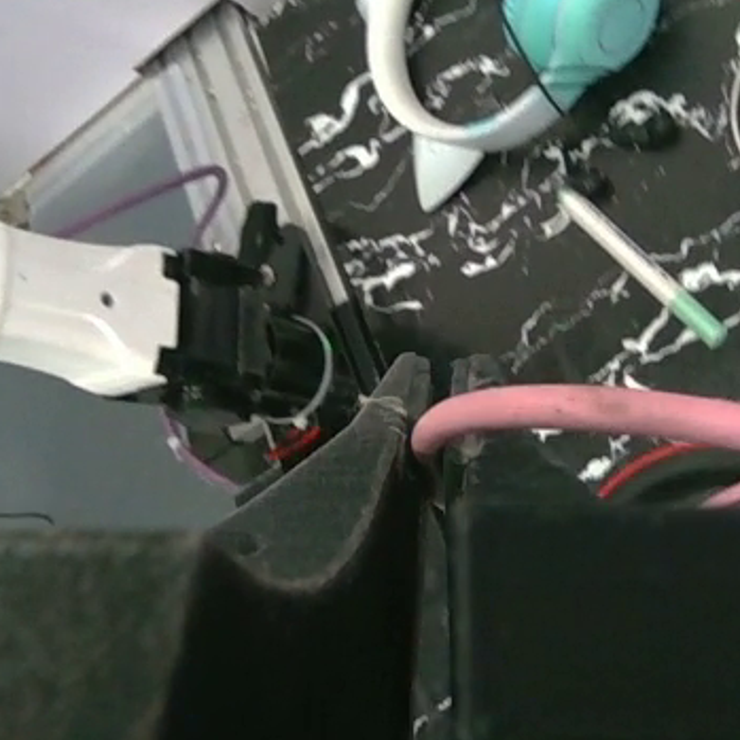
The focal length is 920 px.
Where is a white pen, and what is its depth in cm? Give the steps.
Location: (666, 289)
Edge pixels: (559, 192), (722, 340)
Span in pixels = √((722 - 559)² + (340 - 192)²) = 220 px
Physical span ≈ 12.2 cm
Distance from the camera = focal length × physical span / span in pixels = 920 × 12.2 / 220 = 51.0 cm
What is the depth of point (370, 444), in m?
0.102
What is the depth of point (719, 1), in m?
0.511
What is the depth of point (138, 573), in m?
0.033
